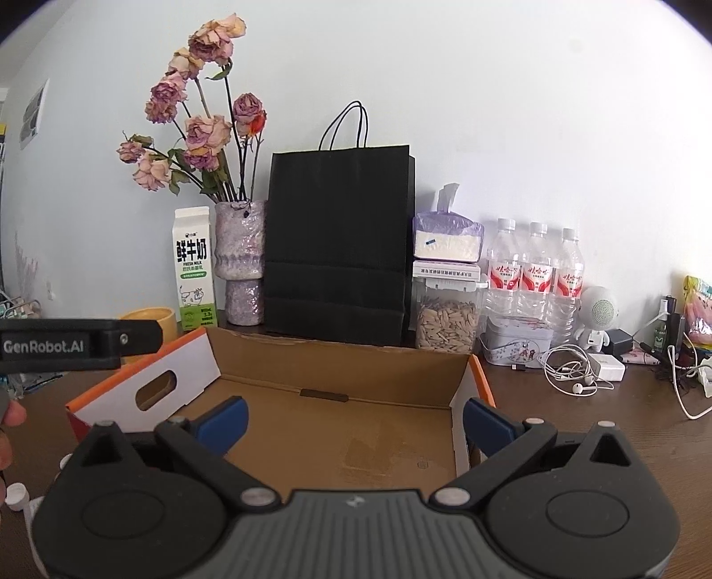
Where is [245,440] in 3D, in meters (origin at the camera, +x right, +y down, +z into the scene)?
(-0.109, 0.116, 0.297)

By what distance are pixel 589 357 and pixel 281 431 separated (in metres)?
0.477

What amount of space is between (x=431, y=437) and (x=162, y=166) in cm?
59.7

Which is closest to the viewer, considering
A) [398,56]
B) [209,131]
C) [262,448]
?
[262,448]

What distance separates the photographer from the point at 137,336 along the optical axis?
13.8cm

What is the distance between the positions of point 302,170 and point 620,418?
2.007 feet

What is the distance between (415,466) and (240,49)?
896 millimetres

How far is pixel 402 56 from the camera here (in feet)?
1.612

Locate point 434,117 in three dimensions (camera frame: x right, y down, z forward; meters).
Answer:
(0.144, -0.378, 0.517)

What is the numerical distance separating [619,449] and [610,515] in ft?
0.106

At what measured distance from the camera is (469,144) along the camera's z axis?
0.516m

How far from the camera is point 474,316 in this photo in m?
0.489

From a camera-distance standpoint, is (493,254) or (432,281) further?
(493,254)

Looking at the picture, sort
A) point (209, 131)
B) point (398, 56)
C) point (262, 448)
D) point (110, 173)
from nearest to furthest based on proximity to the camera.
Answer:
point (262, 448), point (209, 131), point (398, 56), point (110, 173)

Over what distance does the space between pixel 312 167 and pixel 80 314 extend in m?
1.189

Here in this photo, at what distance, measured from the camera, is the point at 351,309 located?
544 millimetres

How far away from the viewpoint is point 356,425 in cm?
32.8

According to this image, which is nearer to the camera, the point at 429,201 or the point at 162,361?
the point at 162,361

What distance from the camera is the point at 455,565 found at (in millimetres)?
38

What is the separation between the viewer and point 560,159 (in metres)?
0.473

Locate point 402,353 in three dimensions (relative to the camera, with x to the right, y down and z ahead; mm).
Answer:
(48, 34, 347)

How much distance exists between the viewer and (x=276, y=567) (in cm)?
3.8

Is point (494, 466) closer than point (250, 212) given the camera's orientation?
Yes
